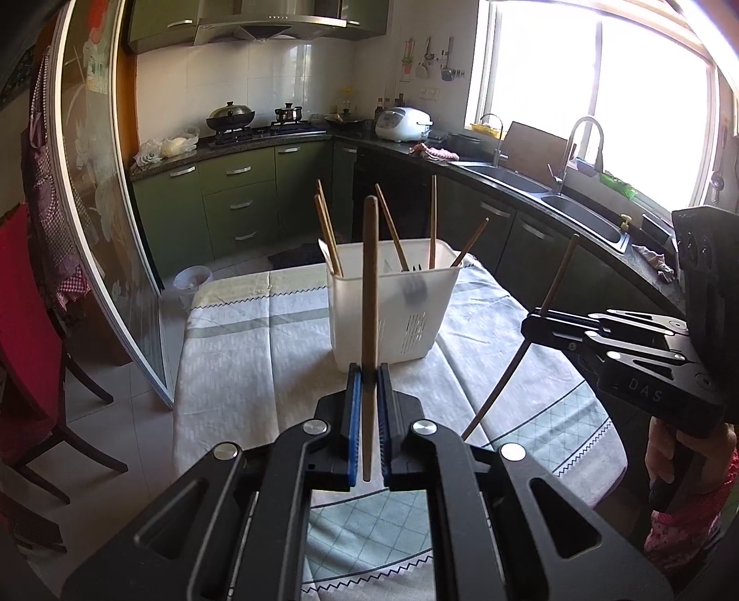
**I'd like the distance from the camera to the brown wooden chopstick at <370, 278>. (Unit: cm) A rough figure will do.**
About 11 cm.

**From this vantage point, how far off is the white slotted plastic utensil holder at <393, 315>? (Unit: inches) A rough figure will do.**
About 12 in.

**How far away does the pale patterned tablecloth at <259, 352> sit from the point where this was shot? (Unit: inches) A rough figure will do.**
About 15 in.

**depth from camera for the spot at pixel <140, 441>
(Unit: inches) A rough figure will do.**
About 31 in.

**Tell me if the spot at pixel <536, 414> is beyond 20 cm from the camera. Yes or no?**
Yes.

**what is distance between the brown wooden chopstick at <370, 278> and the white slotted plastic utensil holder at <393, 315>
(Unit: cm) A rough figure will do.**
About 20 cm.

